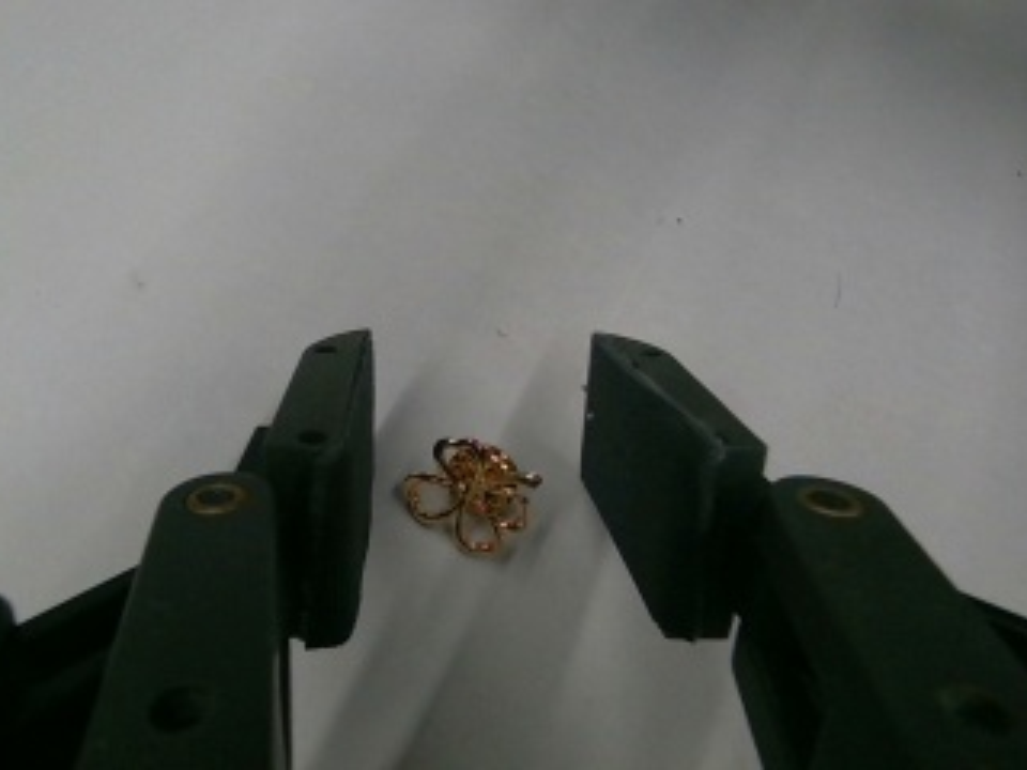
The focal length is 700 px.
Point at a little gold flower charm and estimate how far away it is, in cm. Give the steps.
Position in the image: (470, 492)
Opposite edges: (439, 472), (526, 528)
Span in pixels = √((526 - 439)² + (528 - 472)²) = 103 px
Real span ≈ 1.6 cm
Depth = focal length · real span / span in pixels = 700 · 1.6 / 103 = 10.9 cm
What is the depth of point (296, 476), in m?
0.070
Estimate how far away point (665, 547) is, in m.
0.076
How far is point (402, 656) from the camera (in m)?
0.096
